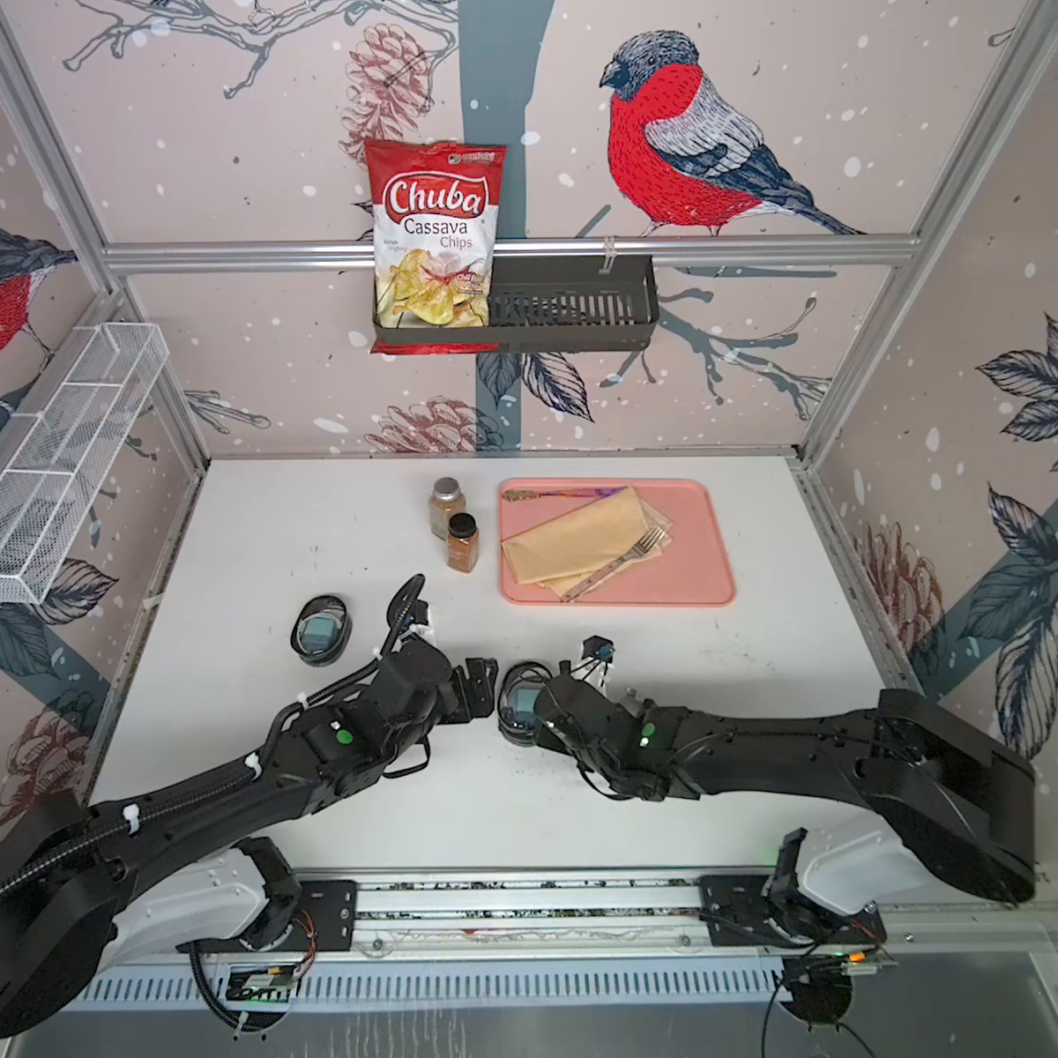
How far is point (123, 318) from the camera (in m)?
0.99
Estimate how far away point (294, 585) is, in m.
1.06
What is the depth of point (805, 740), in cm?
51.3
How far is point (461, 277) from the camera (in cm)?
86.3
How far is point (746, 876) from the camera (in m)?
0.77
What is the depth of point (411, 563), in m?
1.07
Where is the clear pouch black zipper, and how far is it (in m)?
(321, 629), 0.969 m
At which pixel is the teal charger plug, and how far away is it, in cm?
(318, 634), 95.7 cm
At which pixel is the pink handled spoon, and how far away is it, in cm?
(519, 495), 116.0 cm
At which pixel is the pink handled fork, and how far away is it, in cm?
(650, 540), 107.6 cm
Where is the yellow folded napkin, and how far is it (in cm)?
(567, 540), 109.2 cm
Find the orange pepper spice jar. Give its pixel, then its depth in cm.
(464, 541), 100.2 cm
